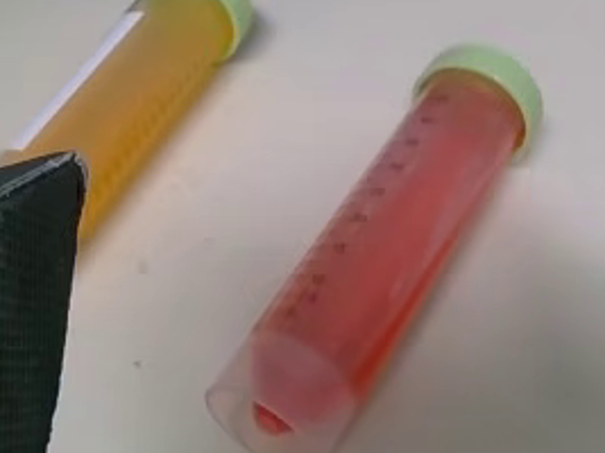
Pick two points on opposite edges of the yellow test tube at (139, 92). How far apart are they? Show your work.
Actual span ~ 2.8 cm
Edge pixels: (93, 55), (176, 122)
Apparent span = sqrt((176 - 93)**2 + (122 - 55)**2) = 107 px
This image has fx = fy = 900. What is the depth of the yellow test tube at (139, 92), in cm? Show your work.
Depth = focal length * actual span / apparent span = 900 * 2.8 / 107 = 23.6 cm
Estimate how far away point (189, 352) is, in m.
0.203
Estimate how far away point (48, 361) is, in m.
0.090
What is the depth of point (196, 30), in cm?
24.8
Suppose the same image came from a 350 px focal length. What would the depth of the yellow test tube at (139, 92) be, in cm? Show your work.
Depth = focal length * actual span / apparent span = 350 * 2.8 / 107 = 9.2 cm
